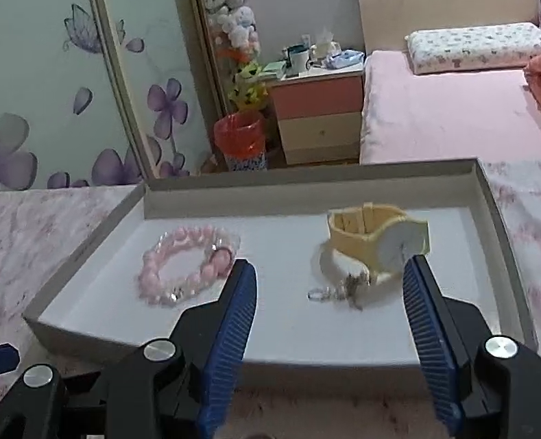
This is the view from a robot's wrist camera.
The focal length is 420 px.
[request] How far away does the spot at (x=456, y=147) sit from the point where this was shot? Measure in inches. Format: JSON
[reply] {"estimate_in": 41.5}
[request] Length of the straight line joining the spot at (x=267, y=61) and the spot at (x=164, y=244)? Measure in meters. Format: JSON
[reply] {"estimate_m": 2.051}
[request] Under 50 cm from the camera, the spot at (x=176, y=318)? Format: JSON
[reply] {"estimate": true}
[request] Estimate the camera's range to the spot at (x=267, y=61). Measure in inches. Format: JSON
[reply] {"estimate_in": 86.9}
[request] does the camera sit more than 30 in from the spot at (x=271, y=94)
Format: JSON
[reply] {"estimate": true}
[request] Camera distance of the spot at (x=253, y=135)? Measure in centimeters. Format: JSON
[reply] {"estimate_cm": 202.5}
